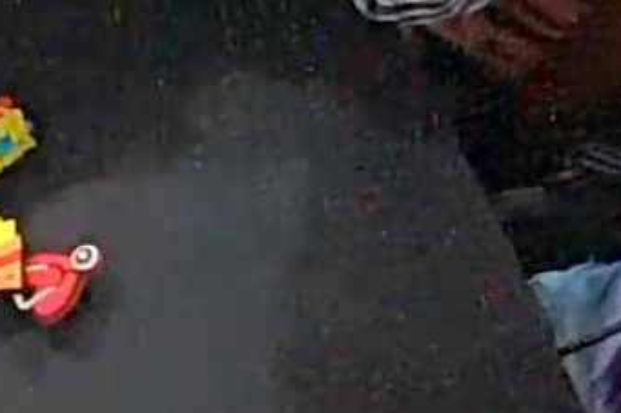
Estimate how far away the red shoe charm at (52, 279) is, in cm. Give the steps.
Edges: (85, 243), (42, 323)
Real size ≈ 2.7 cm
Size in pixels = √((85 - 42)² + (323 - 243)²) = 91 px
Focal length ≈ 1130 px
Distance = focal length · real size / size in pixels = 1130 · 2.7 / 91 = 33.5 cm
